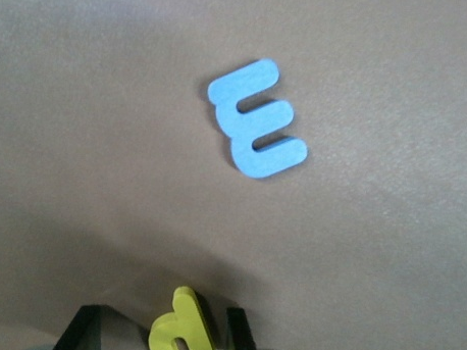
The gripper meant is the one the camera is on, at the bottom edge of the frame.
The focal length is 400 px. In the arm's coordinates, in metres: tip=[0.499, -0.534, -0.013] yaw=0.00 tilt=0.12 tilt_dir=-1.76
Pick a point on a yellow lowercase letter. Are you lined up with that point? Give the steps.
Yellow lowercase letter: at (184, 334)
Spot straight below the gripper: (161, 339)
Error right in the picture ≈ 0.010 m
Error up in the picture ≈ 0.010 m
Picture right, in the arm's axes = (cos(yaw), sin(yaw)) = (cos(0.00), sin(0.00)) = (1.000, 0.000)
Picture up, in the arm's axes = (-sin(yaw), cos(yaw)) = (0.000, 1.000)
Move = error right * picture right + error up * picture up = 0.010 * (1.000, 0.000) + 0.010 * (0.000, 1.000) = (0.010, 0.010) m
Goal = tip + move = (0.499, -0.534) + (0.010, 0.010) = (0.509, -0.524) m
Length of the move = sqrt(0.010^2 + 0.010^2) = 0.014 m
Lined up (within 0.02 m)? 0.014 < 0.02, so yes
